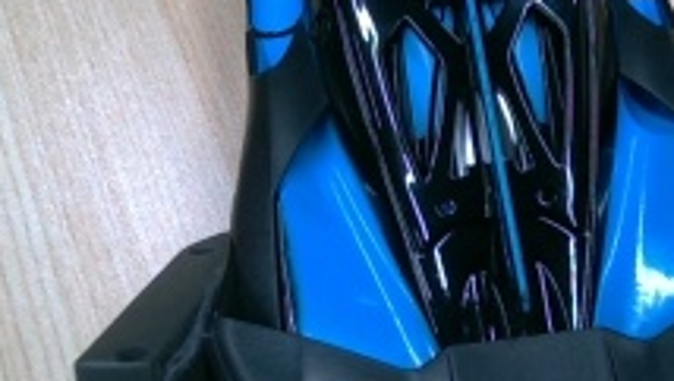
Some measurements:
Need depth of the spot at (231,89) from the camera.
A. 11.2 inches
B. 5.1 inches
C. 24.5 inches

B. 5.1 inches

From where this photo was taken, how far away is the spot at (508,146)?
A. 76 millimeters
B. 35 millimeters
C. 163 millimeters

A. 76 millimeters

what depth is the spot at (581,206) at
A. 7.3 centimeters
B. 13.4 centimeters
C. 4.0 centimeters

A. 7.3 centimeters

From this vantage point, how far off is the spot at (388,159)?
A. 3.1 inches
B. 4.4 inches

A. 3.1 inches

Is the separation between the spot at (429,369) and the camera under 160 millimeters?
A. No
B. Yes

B. Yes

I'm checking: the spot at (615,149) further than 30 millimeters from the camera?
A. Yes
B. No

A. Yes

